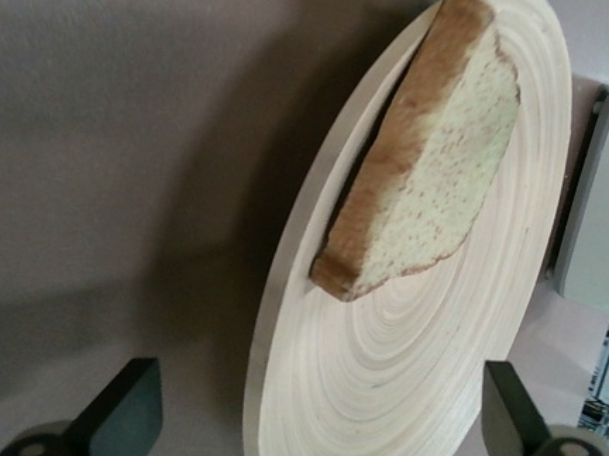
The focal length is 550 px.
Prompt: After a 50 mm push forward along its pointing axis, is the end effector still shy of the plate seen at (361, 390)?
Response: Yep

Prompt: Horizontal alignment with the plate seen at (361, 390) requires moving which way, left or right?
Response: right

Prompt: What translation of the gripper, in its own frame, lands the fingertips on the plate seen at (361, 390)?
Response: Right 13 mm, down 55 mm, forward 115 mm

